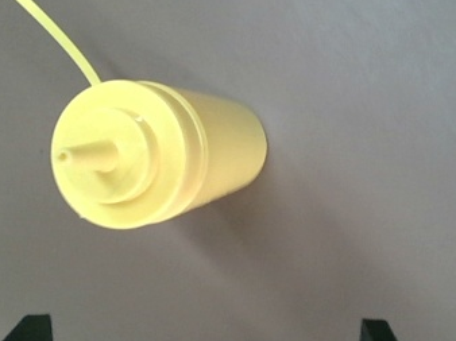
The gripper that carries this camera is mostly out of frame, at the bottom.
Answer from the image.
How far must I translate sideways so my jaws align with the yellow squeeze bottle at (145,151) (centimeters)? left by 2.7
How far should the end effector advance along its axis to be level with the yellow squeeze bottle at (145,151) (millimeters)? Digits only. 39
